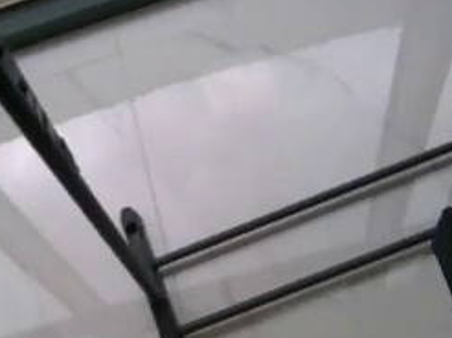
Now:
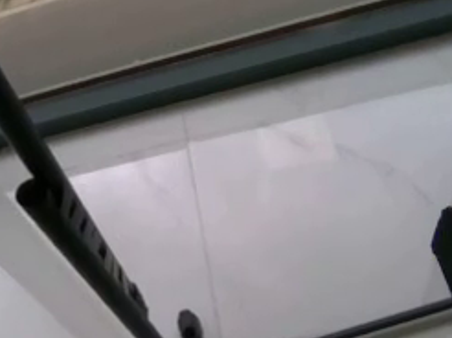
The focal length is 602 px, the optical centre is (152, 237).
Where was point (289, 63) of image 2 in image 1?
out of view
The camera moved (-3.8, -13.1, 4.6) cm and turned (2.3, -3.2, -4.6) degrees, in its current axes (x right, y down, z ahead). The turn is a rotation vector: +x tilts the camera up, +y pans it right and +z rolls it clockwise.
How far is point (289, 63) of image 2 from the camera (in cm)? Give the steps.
Match in image 1: out of view, so can't triangulate
Estimated depth ≈ 112.7 cm
